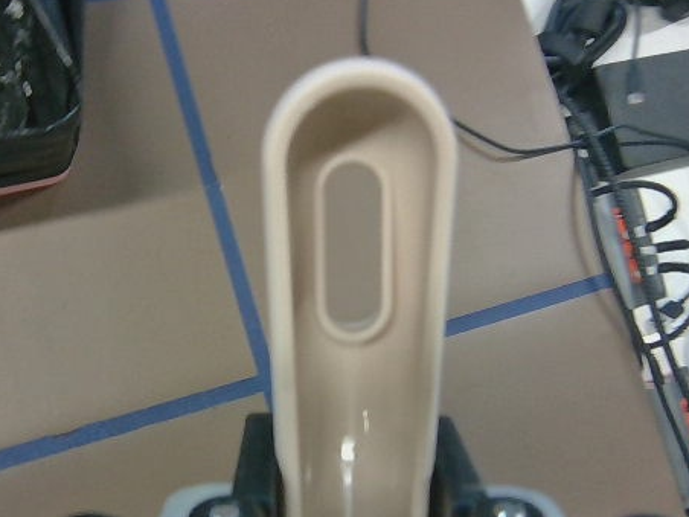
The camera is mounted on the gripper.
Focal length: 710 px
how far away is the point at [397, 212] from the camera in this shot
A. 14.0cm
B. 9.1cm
A
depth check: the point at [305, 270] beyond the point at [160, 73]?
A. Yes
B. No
B
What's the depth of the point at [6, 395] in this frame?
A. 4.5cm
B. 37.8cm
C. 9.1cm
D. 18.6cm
B
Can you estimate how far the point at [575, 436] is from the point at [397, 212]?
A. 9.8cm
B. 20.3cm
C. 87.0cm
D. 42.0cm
D
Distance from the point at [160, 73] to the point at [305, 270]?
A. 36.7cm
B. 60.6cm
A
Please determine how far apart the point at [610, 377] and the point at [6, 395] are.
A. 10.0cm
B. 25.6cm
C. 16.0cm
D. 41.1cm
D
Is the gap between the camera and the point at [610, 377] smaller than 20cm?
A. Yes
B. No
B
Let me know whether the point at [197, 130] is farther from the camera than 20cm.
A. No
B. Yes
B
